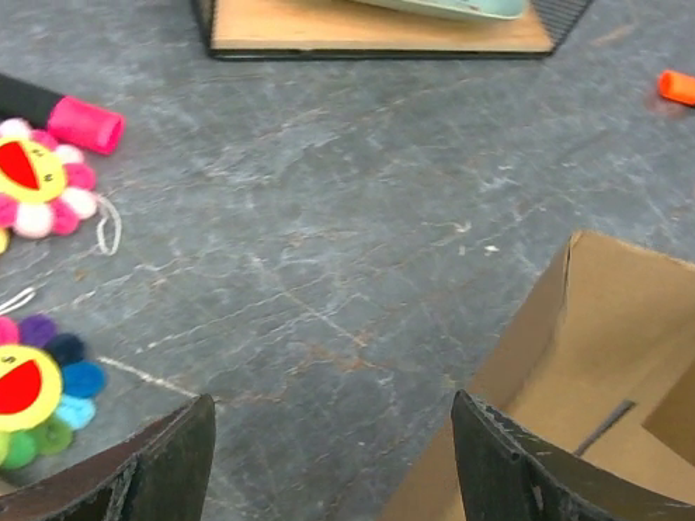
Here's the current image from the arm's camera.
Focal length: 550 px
Prompt: Which way should the cardboard at (x=638, y=358) be pushed to move it toward the nearest side edge of the photo, right or left?
Response: Right.

Prompt: To get the flower-shaped toy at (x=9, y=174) out of the picture by the shortest sideways route, do I slide it right or left?
Response: Left.

